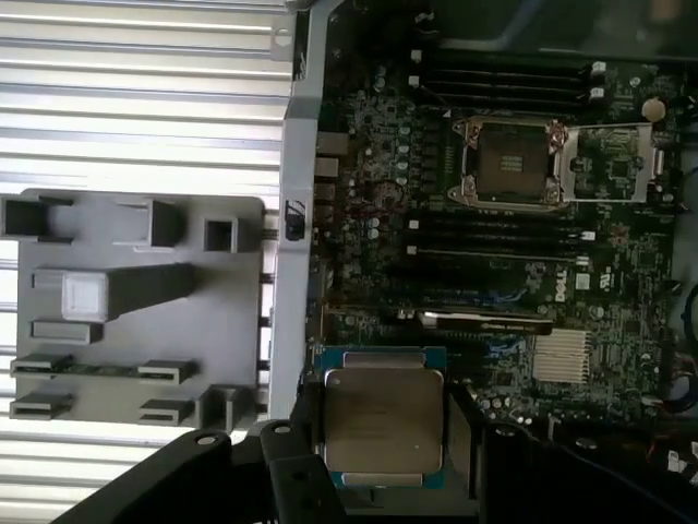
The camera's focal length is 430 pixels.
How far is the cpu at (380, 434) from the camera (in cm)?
15.7
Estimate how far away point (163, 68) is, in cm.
38.2
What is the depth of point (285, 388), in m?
0.216
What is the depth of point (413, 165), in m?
0.359
